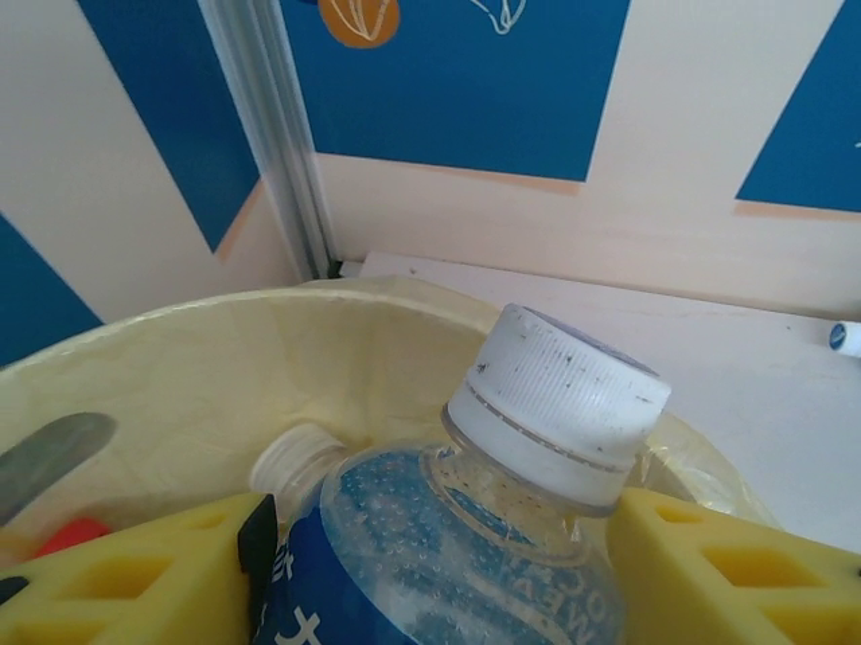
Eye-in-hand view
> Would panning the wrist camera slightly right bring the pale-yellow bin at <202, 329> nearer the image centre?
no
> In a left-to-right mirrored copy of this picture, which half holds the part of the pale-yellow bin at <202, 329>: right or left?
right
